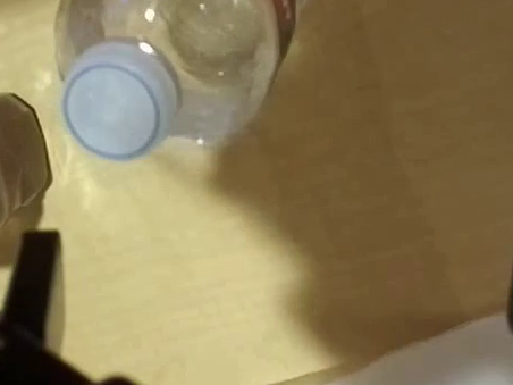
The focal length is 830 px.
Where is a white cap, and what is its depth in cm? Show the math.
Pixel: (119, 93)
Opposite edges: (120, 40), (120, 159)
Span in the image = 159 - 40 = 119 px
Actual span ≈ 2.8 cm
Distance = focal length × actual span / span in the image = 830 × 2.8 / 119 = 19.5 cm
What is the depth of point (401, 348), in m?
0.433
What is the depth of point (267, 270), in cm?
43.8
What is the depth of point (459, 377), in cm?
42.3
